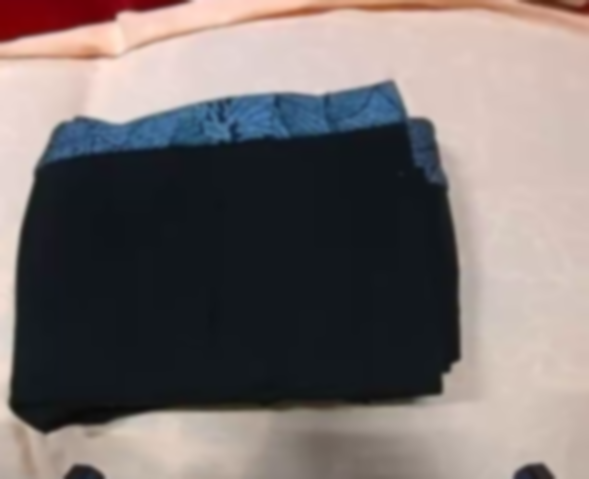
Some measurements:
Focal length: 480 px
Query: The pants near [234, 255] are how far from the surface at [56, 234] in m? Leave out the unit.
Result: 0.123
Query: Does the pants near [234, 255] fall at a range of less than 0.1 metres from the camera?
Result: No.
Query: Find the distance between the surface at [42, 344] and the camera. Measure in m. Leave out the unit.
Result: 0.267
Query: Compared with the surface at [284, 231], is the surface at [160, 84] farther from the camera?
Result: Yes.
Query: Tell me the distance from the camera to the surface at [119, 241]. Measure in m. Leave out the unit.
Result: 0.278
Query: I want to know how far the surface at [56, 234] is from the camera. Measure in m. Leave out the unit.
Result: 0.285
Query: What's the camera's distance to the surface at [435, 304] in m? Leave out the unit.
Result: 0.253
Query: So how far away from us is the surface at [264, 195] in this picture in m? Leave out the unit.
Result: 0.278
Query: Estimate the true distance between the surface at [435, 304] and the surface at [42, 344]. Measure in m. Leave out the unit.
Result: 0.240
